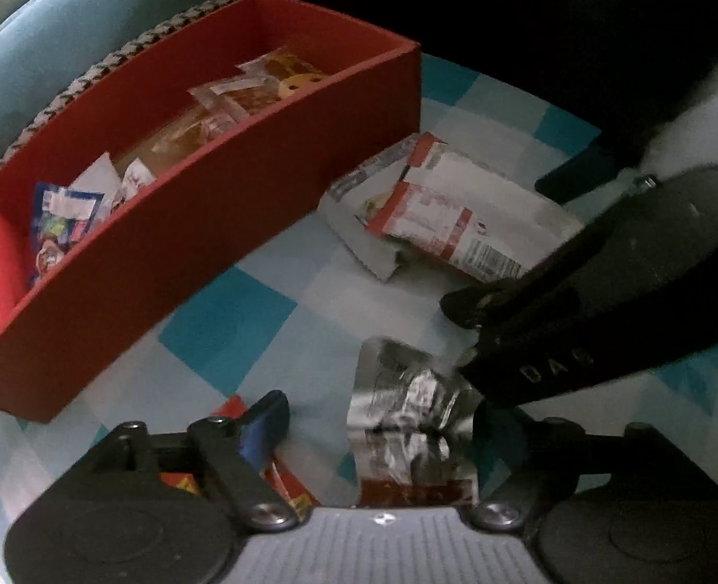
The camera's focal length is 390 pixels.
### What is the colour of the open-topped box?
Red

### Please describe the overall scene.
The scene shows a surface covered with a patterned cloth, on which an open container holding several small packets stands near the upper left. Several wrappers lie on the cloth outside the container. Dark mechanical gripper parts occupy the bottom and right of the view.

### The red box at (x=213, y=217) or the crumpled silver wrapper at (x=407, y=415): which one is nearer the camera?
crumpled silver wrapper

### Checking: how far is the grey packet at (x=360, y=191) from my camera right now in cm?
18.6

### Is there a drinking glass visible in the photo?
No, there is no drinking glass visible in the photo.

